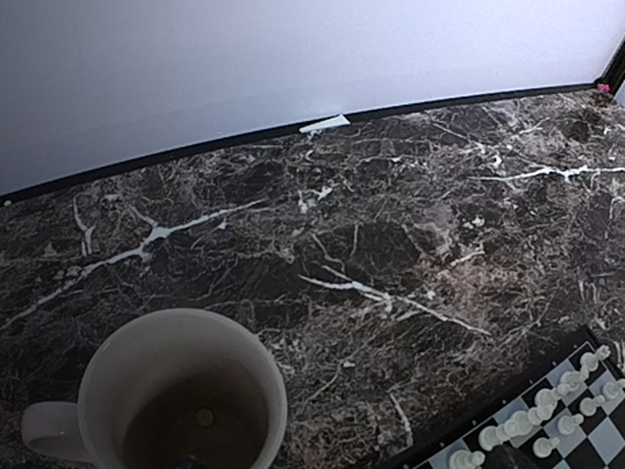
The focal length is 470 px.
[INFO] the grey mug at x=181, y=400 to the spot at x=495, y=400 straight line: 9.0 inches.
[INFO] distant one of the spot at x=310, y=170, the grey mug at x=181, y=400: The spot at x=310, y=170.
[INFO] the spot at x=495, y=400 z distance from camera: 12.7 inches.
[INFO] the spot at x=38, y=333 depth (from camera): 13.0 inches.
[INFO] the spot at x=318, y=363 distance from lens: 13.7 inches.
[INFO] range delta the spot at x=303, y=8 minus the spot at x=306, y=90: -3.4 inches.
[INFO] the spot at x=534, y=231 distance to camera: 17.9 inches.
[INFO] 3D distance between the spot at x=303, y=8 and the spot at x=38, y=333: 14.8 inches.
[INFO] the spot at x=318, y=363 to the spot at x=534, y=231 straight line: 10.7 inches.
